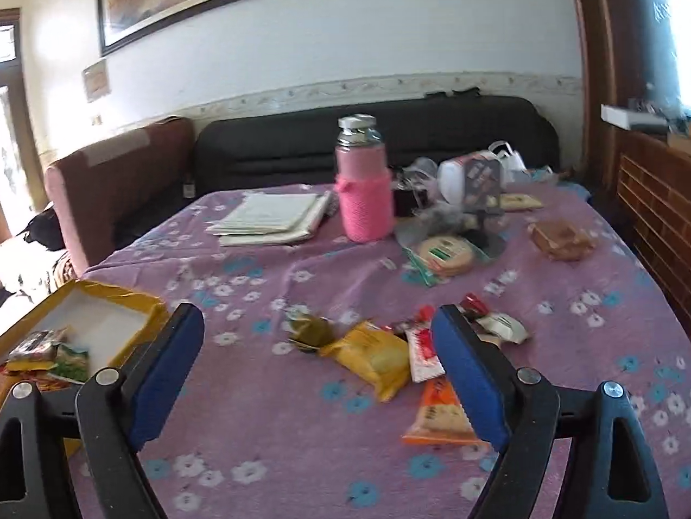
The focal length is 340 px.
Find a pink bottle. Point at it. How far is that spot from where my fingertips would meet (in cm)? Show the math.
Where the fingertips would meet: at (318, 309), depth ~ 12.9 cm
Pink bottle: at (362, 163), depth ~ 46.7 cm
Forward = object depth - fingertip depth = 46.7 - 12.9 = 33.8 cm
Right of the fingertips ~ 6.5 cm
Down from the fingertips ~ -11.2 cm
Straight-line distance = sqrt(forward**2 + right**2 + down**2) = sqrt(33.8**2 + 6.5**2 + (-11.2)**2) = 36.2 cm
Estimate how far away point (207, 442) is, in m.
0.23
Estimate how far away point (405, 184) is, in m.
0.56
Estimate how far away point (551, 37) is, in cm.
125.8
